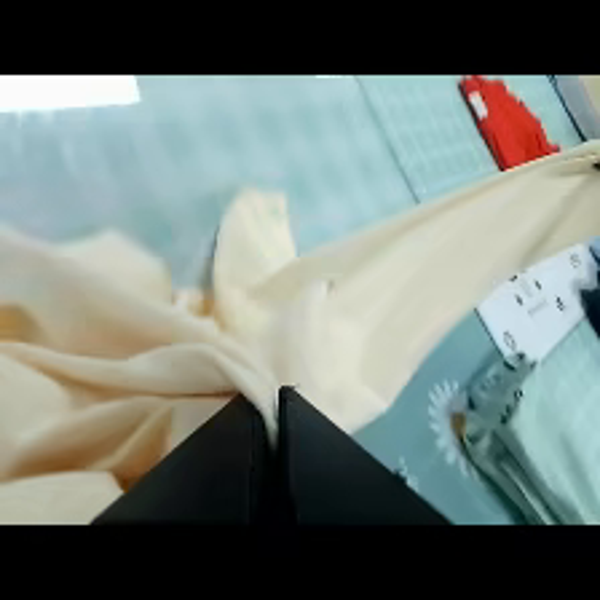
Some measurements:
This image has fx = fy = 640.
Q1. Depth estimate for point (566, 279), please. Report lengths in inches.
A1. About 46.5 in from the camera.

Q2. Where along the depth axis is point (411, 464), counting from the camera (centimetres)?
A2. I'd say 71.6 cm.

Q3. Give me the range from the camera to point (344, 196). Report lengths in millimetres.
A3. About 801 mm.

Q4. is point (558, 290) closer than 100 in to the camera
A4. Yes.

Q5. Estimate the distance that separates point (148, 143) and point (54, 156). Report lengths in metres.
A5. I get 0.101 m.

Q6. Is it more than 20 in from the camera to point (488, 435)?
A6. Yes.

